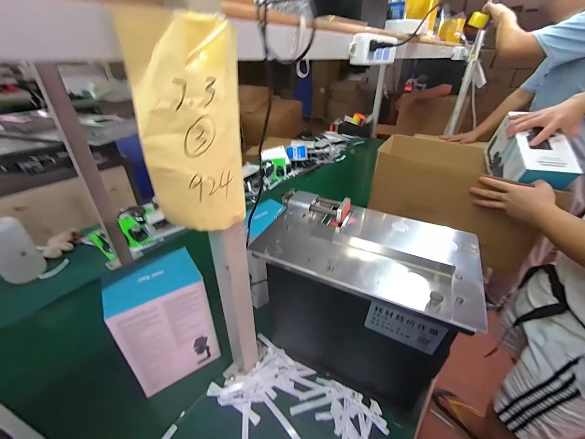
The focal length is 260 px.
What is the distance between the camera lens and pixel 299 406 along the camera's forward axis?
0.50 metres

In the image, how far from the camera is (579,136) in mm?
1142

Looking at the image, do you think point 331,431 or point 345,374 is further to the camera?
point 345,374

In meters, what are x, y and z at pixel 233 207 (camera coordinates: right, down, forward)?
(-0.078, -0.016, 0.347)

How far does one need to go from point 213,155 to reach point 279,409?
47.6 cm

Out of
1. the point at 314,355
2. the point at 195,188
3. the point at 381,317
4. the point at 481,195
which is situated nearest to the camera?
the point at 195,188

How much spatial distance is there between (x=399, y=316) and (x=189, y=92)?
1.255ft

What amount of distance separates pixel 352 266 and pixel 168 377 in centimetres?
43.1

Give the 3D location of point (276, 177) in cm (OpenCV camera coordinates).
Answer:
(-8.8, -22.8, 142.4)

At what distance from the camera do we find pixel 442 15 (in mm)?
1238

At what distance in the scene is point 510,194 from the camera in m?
0.67

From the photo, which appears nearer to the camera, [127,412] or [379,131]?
[127,412]

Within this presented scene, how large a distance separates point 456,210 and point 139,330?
35.21 inches

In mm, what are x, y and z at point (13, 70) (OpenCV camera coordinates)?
(-1527, -814, 1442)

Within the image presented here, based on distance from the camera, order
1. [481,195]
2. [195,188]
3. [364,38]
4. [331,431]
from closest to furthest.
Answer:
1. [195,188]
2. [331,431]
3. [364,38]
4. [481,195]

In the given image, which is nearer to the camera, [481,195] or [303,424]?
[303,424]

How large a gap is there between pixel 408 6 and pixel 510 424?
1301 mm

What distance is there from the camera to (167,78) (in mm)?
245

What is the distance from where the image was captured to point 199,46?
248 millimetres

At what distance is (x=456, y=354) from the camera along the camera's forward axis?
1321 mm

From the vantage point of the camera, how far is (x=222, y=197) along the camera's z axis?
331 millimetres

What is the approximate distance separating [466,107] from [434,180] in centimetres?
153.9

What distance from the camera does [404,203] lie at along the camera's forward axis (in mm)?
911
